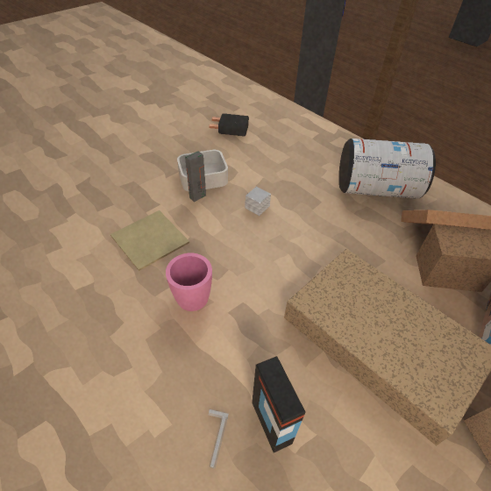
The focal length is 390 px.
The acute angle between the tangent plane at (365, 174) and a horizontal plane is 67 deg.
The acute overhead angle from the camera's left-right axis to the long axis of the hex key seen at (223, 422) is 77 deg.
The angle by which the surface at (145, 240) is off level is 0 deg.
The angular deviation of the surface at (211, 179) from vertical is 1 deg.
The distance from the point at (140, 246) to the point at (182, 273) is 8.5cm.
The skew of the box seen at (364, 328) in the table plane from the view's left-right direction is 45 deg.
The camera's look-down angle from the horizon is 49 deg.
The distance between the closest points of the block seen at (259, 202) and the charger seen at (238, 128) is 15.0cm.
